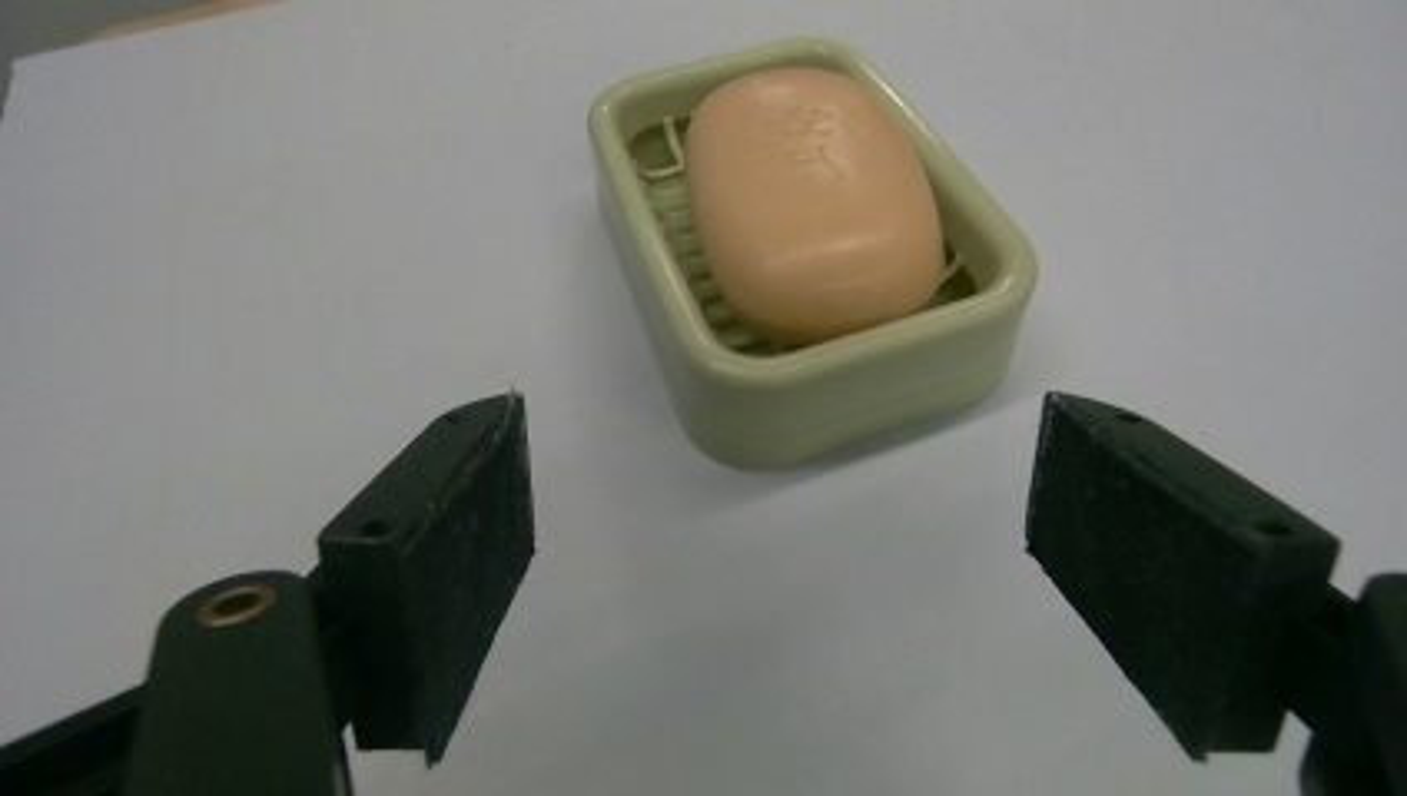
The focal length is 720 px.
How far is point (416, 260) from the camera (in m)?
0.22
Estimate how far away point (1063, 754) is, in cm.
13.3
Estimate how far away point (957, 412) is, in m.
0.18
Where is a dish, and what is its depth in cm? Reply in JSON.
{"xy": [831, 399], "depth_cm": 15.8}
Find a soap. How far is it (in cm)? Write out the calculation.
Pixel: (814, 184)
Edge pixels: (697, 232), (924, 168)
Size in pixels = √((924 - 697)² + (232 - 168)²) = 236 px
Actual size ≈ 5.7 cm
Depth = focal length · actual size / size in pixels = 720 · 5.7 / 236 = 17.4 cm
